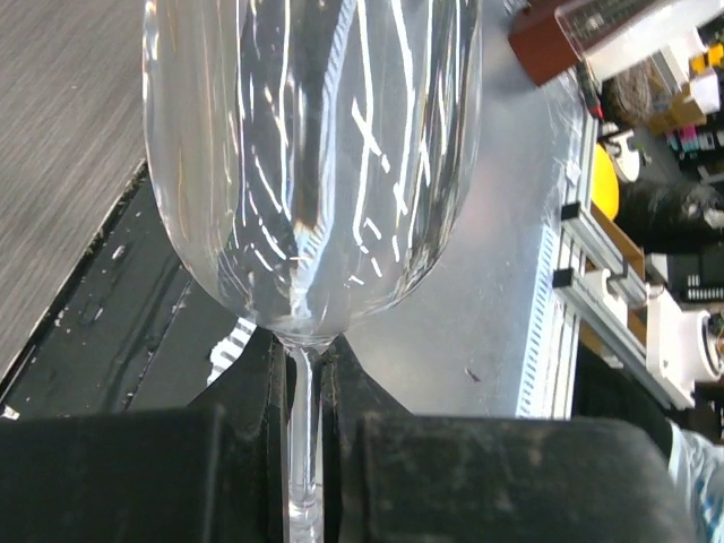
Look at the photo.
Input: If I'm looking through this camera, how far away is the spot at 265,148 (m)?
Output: about 0.076m
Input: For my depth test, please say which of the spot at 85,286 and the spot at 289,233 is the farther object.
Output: the spot at 85,286
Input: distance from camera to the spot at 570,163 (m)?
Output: about 0.787m
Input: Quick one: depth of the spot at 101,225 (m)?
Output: about 0.289m
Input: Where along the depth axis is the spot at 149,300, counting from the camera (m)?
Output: about 0.302m
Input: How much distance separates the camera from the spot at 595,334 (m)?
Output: about 0.752m
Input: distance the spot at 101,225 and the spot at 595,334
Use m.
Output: about 0.696m
